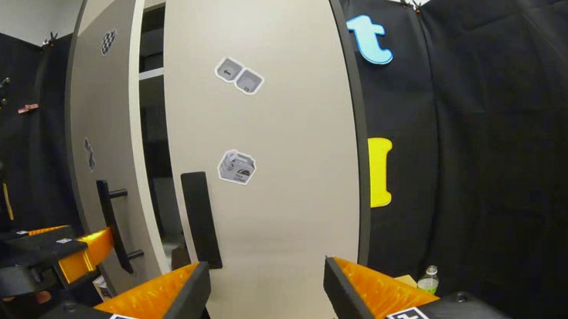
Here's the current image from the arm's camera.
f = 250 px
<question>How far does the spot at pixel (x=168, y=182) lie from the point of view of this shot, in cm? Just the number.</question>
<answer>65.6</answer>
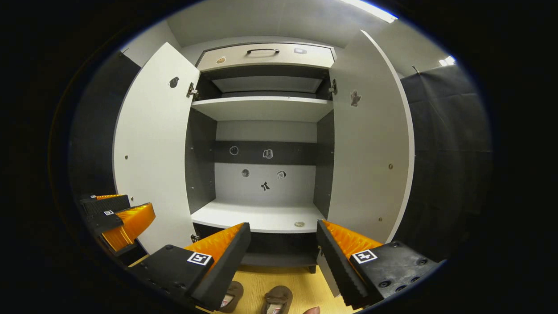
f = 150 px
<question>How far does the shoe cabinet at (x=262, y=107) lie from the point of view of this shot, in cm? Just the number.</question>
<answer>48.4</answer>
